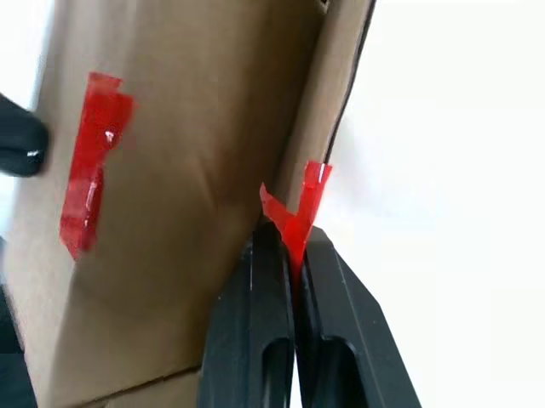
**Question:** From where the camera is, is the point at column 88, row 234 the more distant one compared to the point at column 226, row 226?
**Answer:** nope

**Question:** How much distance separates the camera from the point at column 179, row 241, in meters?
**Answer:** The point at column 179, row 241 sits about 0.085 metres away.

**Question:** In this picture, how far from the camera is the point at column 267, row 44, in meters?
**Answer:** Around 0.093 metres.

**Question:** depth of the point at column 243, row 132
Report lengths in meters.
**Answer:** Roughly 0.095 metres.

